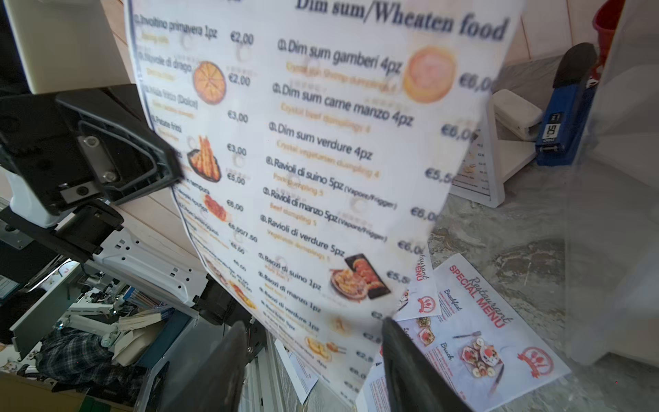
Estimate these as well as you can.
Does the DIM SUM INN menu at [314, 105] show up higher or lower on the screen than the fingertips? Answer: higher
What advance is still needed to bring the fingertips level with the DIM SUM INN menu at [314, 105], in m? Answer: about 0.015m
